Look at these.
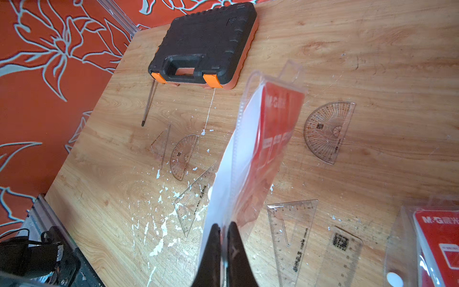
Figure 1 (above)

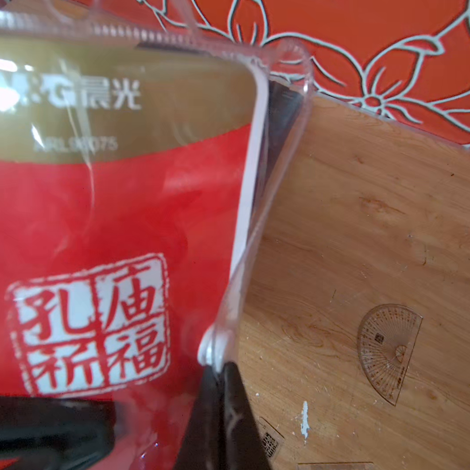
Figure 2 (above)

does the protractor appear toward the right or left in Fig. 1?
Right.
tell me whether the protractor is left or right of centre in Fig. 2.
Right.
